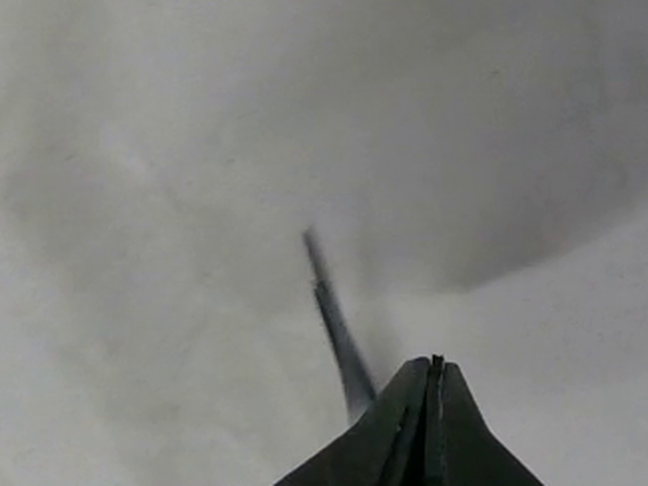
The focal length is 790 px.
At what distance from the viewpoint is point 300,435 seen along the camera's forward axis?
181mm

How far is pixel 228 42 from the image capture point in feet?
0.450

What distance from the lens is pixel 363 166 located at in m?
0.150

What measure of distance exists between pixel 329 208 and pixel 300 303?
2.2 centimetres

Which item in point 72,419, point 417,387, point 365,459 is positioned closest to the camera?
point 365,459

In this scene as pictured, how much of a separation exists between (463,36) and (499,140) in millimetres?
22

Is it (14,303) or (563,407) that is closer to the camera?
(14,303)

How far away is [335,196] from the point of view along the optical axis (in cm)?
15.2

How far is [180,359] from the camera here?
6.61 inches

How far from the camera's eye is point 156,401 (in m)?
0.173

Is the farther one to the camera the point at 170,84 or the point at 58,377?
the point at 58,377

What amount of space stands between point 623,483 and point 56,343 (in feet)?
0.474

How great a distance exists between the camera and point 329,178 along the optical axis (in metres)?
0.150

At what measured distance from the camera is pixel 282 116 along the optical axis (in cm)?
14.4

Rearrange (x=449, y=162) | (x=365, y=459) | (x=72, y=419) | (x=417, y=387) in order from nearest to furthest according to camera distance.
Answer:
(x=365, y=459), (x=417, y=387), (x=449, y=162), (x=72, y=419)

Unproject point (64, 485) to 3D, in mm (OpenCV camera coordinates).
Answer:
(-57, 54, 182)

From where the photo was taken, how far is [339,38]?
13.8 cm

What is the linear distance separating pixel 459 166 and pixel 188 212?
0.169 ft

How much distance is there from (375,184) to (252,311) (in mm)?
37

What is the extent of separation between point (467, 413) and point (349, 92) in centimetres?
6.2

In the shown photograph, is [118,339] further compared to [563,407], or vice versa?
[563,407]

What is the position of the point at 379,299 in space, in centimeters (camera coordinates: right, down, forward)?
(1.2, 1.2, 16.5)

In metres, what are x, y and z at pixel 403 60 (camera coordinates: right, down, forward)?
(0.014, -0.032, 0.140)
